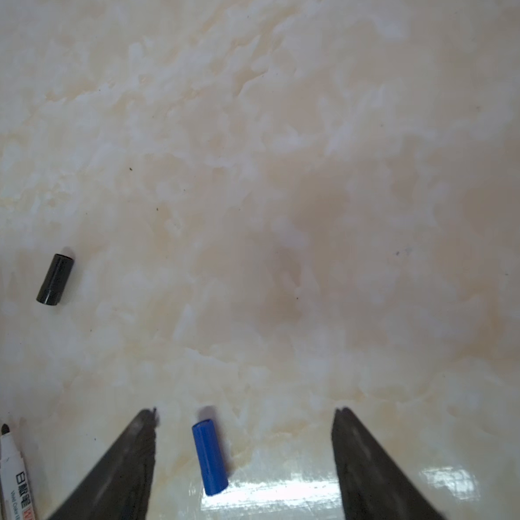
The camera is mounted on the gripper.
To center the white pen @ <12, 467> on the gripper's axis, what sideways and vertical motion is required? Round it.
Left 6 inches, then down 5 inches
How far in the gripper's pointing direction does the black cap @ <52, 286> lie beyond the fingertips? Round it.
5 inches
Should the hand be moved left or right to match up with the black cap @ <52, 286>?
Left
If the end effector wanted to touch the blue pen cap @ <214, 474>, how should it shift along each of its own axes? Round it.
Left 1 inch, then down 4 inches, then forward 1 inch
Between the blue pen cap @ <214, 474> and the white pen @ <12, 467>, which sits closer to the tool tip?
The blue pen cap
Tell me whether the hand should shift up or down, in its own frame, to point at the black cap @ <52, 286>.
Down
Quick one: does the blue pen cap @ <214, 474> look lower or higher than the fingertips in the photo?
Lower
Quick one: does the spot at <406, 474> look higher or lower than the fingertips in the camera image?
Lower
